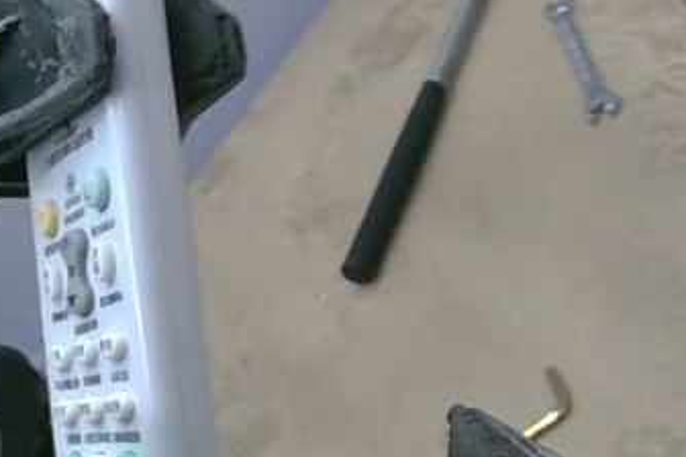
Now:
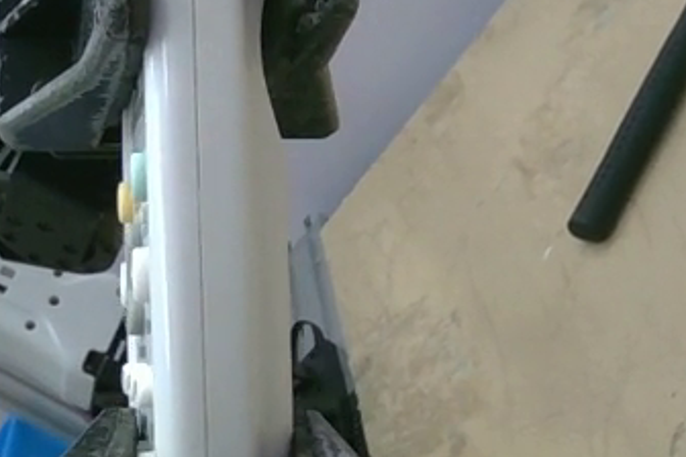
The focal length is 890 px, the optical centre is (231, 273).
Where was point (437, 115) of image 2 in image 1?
[211, 186]
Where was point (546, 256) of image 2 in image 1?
[322, 299]
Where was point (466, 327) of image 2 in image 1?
[256, 369]
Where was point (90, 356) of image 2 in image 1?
out of view
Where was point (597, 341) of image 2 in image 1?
[373, 366]
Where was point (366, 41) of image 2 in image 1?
hidden
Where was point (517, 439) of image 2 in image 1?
out of view
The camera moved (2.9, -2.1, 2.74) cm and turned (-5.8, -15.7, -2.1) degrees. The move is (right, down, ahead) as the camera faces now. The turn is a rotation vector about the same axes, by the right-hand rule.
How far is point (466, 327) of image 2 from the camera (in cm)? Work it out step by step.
Match in image 1: (256, 369)
Lens distortion: small
Without the rotation = (256, 369) rotated by (5.8, 15.7, 2.1) degrees = (506, 286)
Shift in y = 286 - 327 = -41 px
Pixels from centre = 286 - 273 = 13 px
Depth = (focal length * move down - pixels from centre * move ahead) / shift = (890 * (-2.1) - 13 * 2.74) / (-41) = (-1869 - 35.62) / (-41) = -1904.62 / (-41) = 46.5 cm
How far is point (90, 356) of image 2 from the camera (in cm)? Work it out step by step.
Match in image 1: out of view, so can't triangulate
Estimated depth ≈ 46.8 cm
